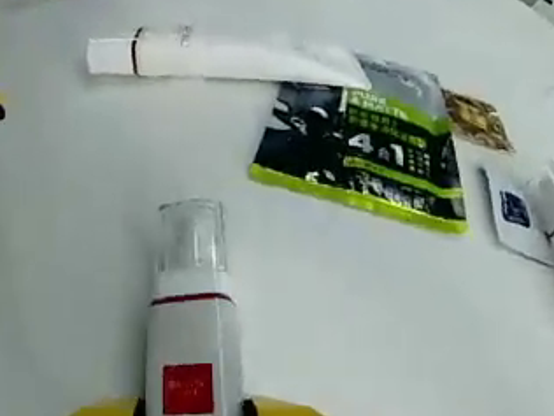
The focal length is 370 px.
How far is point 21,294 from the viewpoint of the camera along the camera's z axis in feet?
0.428

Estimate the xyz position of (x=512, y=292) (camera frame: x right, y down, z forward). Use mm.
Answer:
(129, 40, 166)

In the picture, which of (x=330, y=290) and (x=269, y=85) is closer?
(x=330, y=290)

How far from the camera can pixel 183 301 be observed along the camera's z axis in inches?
4.61

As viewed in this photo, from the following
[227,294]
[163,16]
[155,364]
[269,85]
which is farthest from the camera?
[163,16]

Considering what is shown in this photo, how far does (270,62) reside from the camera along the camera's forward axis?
9.07 inches

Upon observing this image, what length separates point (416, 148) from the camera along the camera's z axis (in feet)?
0.703

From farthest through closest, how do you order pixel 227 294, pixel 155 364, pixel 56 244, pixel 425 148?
pixel 425 148 → pixel 56 244 → pixel 227 294 → pixel 155 364

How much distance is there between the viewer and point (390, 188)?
0.192m

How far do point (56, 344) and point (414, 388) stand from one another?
5.76 inches

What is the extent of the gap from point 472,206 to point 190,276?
0.165 meters

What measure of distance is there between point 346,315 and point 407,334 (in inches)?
1.15

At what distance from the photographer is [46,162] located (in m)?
0.178

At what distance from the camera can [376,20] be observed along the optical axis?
1.131ft

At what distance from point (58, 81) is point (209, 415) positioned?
24.7 cm

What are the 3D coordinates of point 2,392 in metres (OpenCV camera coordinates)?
(-0.105, 0.073, 0.103)

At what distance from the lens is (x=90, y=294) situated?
0.449 feet

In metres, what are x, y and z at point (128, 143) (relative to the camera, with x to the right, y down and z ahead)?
(-0.081, -0.037, 0.192)

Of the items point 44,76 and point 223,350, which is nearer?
point 223,350

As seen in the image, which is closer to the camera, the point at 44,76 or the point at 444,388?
the point at 444,388

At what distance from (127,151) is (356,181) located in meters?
0.123

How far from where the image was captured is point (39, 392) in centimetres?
10.8
